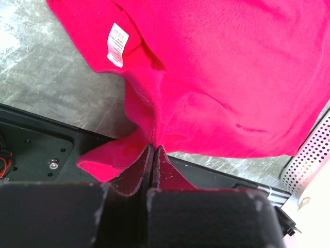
the neck label at (x=118, y=44) max extent (inches): 1.5
true width of the neck label at (x=118, y=44) (inches): 0.7
measured depth of the neck label at (x=118, y=44) (inches): 8.7
